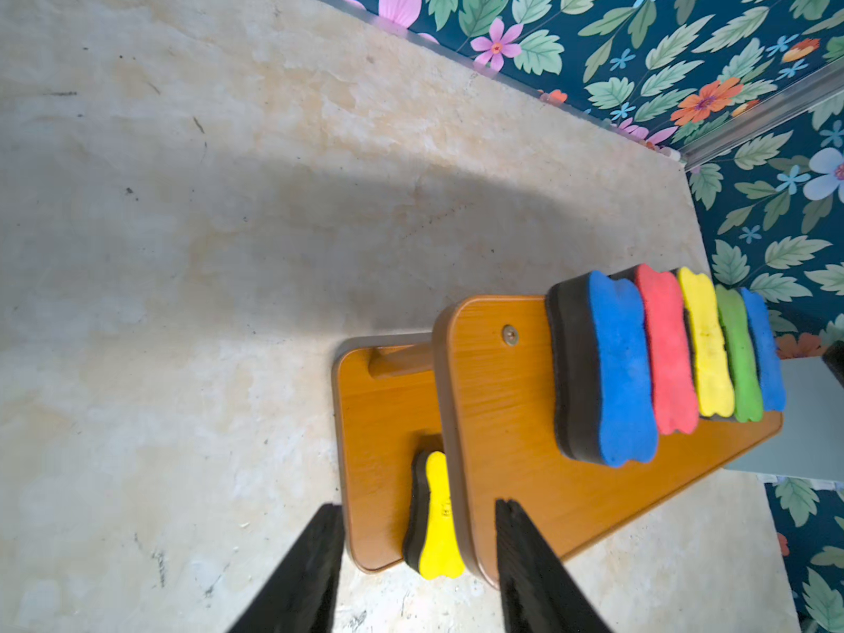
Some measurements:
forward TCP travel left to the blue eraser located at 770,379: 0.11 meters.
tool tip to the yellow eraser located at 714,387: 0.16 meters.
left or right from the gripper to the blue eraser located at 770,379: Right.
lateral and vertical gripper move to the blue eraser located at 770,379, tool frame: Right: 0.21 meters / down: 0.04 meters.
